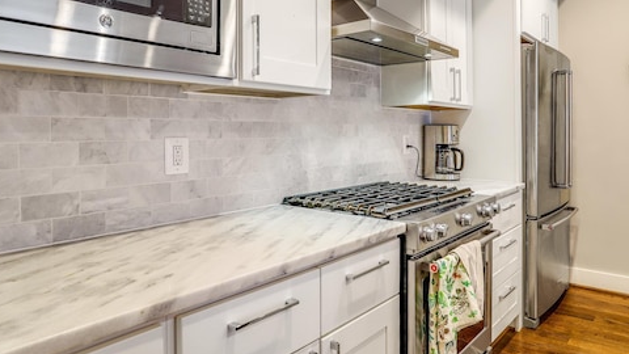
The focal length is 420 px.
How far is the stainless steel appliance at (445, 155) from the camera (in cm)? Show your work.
Opposite edges: (442, 123), (442, 180)
True span ≈ 38.3 cm
Apparent span = 180 - 123 = 57 px
Depth = focal length * true span / apparent span = 420 * 38.3 / 57 = 282.2 cm
